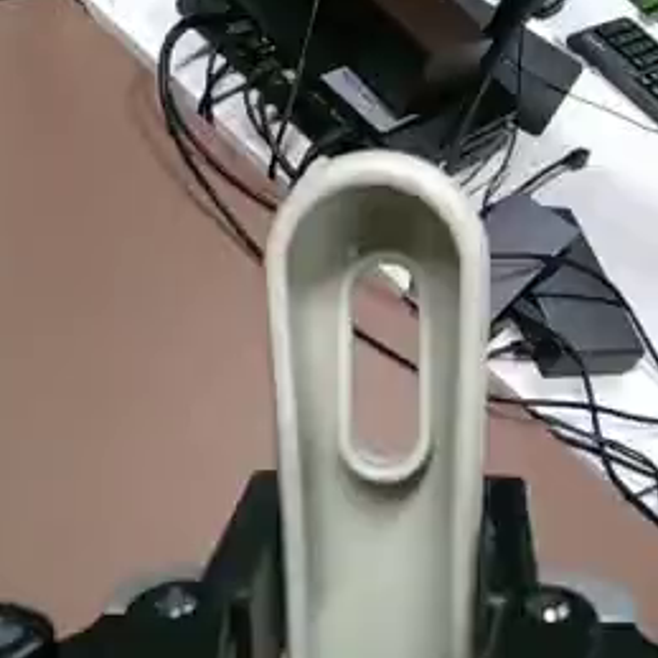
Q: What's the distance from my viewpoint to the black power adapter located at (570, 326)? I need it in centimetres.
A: Its depth is about 74.2 cm.
